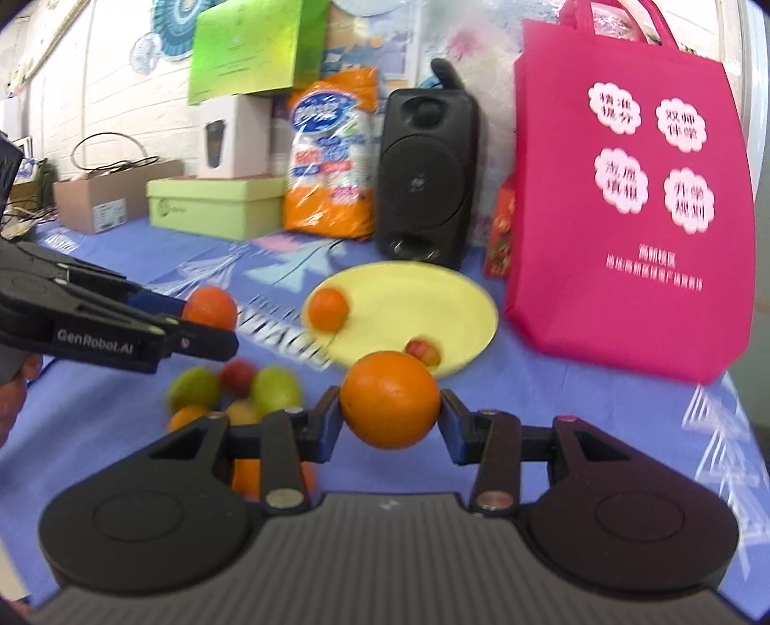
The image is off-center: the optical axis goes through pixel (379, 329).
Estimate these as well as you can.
Tell me the coordinates of the black speaker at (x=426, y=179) in the camera's frame of reference, where the axes are x right, y down, z forward, in m. [0.046, -0.153, 0.405]
